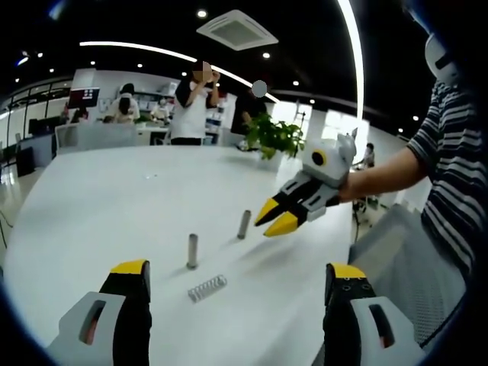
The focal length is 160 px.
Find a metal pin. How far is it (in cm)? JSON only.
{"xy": [192, 264], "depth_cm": 20.2}
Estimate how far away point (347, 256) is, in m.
0.281
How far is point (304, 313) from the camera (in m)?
0.157
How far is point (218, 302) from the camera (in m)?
0.162
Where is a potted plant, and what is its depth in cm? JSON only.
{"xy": [278, 139], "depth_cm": 85.3}
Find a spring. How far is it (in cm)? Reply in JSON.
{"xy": [203, 290], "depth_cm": 17.2}
